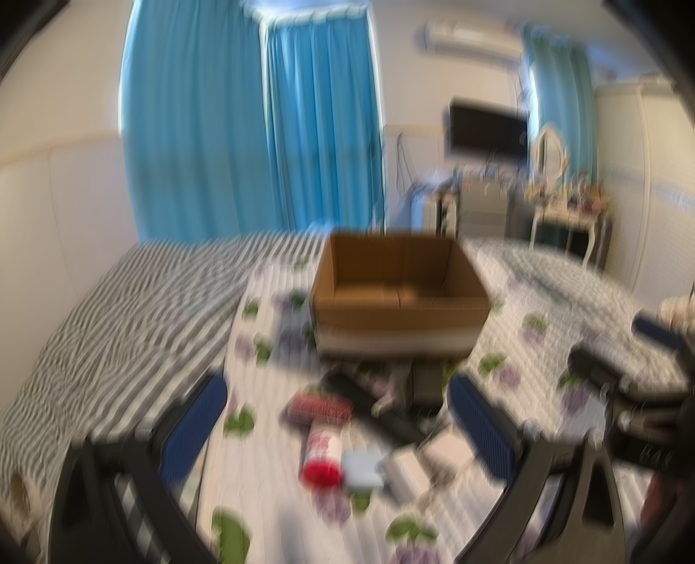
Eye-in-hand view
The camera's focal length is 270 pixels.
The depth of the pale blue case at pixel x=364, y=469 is 21cm.
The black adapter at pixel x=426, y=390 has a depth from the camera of 28cm.
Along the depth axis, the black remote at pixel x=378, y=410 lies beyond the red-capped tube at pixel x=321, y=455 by 6cm.
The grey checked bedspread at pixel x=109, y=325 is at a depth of 44cm.
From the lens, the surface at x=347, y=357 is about 35cm away.
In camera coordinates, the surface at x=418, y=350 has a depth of 32cm.
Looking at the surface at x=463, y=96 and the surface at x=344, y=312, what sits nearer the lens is the surface at x=344, y=312.
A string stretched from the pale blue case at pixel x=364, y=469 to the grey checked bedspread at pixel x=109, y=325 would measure 60cm.
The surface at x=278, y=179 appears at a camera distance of 210cm.
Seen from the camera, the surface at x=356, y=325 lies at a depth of 30cm.
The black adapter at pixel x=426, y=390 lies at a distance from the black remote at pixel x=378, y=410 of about 6cm.
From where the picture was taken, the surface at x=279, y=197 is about 216cm away.
